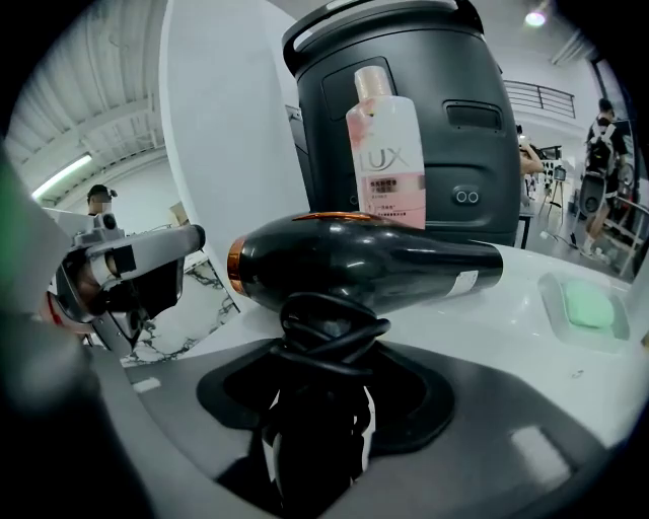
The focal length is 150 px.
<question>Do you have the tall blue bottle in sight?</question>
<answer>no</answer>
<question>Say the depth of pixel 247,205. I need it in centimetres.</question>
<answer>26.1</answer>
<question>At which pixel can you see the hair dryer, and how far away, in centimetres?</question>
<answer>364,267, 9.5cm</answer>
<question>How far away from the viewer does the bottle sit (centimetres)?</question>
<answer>10.7</answer>
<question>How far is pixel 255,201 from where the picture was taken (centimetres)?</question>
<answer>26.9</answer>
